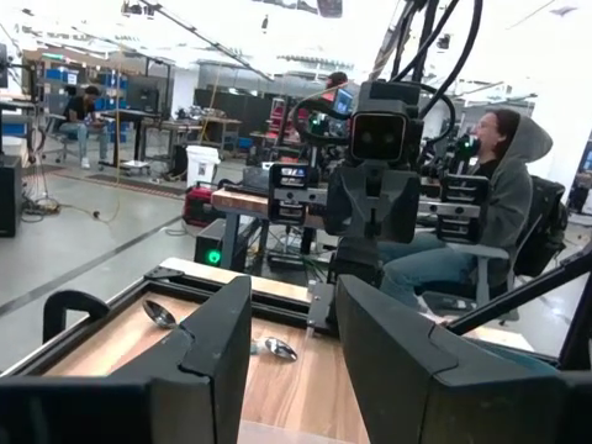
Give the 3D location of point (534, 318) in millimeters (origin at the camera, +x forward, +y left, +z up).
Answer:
(3041, -1729, -707)

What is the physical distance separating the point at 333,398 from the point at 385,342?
50.5 centimetres

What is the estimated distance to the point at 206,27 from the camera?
500.8 centimetres

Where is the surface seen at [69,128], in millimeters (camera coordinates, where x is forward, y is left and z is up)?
(5021, 2990, 1232)

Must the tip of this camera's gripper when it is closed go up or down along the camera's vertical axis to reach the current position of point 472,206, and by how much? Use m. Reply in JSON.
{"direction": "up", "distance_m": 0.033}

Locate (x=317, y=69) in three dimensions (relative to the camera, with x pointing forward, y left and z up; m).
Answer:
(5.067, -0.259, 1.913)

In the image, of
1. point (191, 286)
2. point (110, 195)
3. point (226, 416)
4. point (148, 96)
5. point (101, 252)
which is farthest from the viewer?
point (148, 96)

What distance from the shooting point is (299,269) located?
2781 mm

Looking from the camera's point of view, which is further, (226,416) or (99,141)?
(99,141)

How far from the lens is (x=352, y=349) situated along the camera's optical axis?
9.4 cm

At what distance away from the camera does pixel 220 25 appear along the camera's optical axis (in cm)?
499.2

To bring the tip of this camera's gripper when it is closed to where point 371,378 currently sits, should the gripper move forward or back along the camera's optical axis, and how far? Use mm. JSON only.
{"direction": "back", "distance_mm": 26}

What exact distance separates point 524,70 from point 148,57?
4.53 m

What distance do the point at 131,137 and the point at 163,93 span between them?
2.546ft

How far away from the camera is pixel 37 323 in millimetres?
1986

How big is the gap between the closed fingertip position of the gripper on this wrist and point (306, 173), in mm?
272

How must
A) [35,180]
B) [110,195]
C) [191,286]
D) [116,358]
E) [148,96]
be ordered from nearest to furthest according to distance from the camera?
1. [116,358]
2. [191,286]
3. [35,180]
4. [110,195]
5. [148,96]

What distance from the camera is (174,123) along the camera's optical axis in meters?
5.20

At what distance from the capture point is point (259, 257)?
2716mm

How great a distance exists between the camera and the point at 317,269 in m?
2.79

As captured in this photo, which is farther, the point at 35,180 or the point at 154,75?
the point at 154,75

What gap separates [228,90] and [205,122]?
0.52 metres

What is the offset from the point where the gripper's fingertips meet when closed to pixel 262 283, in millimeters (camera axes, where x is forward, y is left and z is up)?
(732, 74, -109)

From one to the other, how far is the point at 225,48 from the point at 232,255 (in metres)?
3.93

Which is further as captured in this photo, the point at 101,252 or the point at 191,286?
the point at 101,252

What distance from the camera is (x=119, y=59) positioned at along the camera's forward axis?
16.500 ft

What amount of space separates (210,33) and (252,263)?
3677 millimetres
